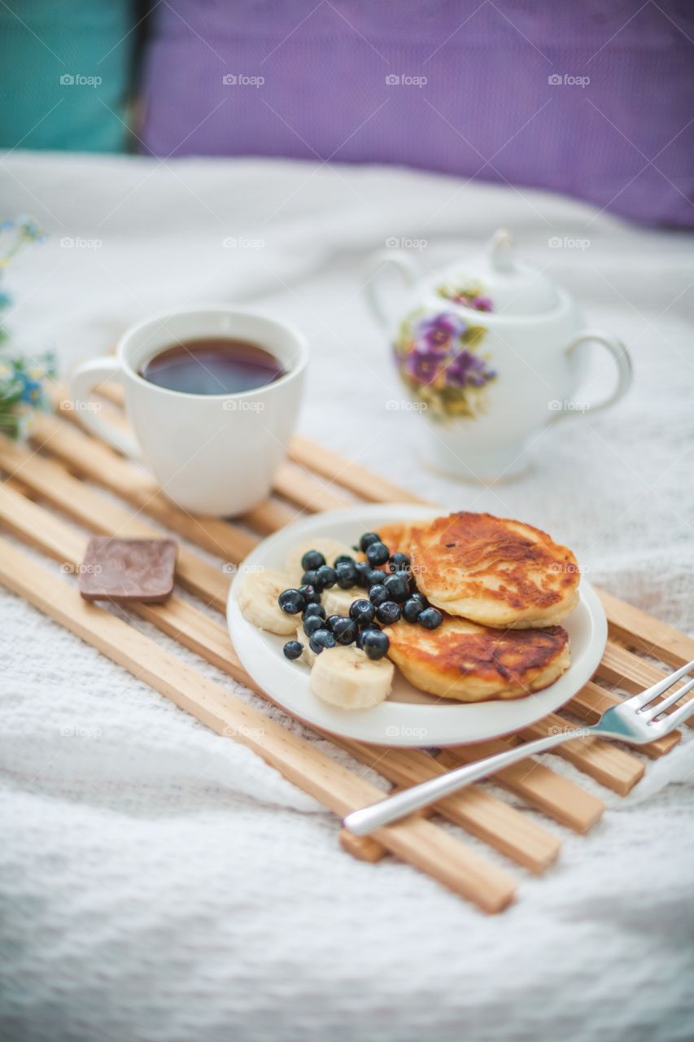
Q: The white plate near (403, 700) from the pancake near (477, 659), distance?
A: 3.9 cm
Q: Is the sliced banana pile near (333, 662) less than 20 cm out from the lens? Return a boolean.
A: False
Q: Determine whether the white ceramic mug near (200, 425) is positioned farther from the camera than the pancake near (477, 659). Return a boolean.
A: True
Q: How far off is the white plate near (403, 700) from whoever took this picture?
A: 56.0 cm
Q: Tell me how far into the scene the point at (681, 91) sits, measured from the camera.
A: 90.0 cm
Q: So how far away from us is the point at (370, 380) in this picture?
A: 84.5 cm
